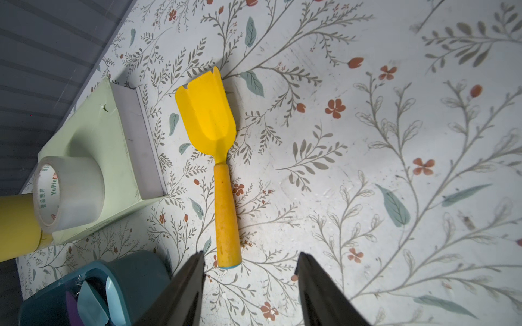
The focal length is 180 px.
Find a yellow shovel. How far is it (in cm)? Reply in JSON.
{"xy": [202, 101], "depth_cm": 21.7}
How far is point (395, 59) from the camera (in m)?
0.149
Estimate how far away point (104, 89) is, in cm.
25.8
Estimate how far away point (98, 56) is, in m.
0.385
